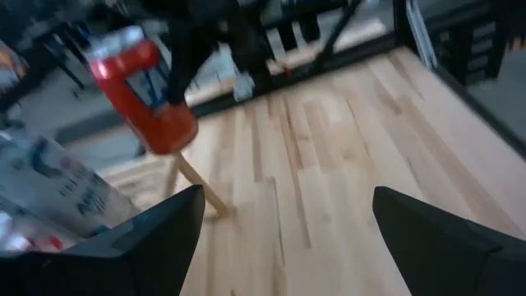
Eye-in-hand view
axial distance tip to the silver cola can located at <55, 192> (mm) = 98
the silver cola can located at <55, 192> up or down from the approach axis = down
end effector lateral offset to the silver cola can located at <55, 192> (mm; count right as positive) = -186
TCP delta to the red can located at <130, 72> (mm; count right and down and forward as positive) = -132, -40, 150
